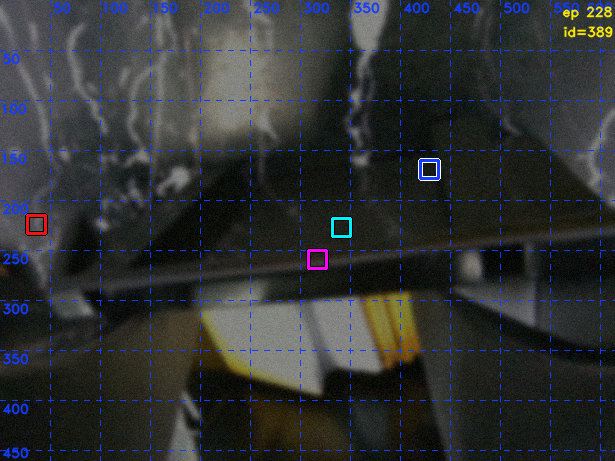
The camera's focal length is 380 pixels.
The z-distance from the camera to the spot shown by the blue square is twelve centimetres.
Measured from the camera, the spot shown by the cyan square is ten centimetres away.
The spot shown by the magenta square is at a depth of eight centimetres.
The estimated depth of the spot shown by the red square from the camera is nineteen centimetres.
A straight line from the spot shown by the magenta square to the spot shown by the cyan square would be three centimetres long.
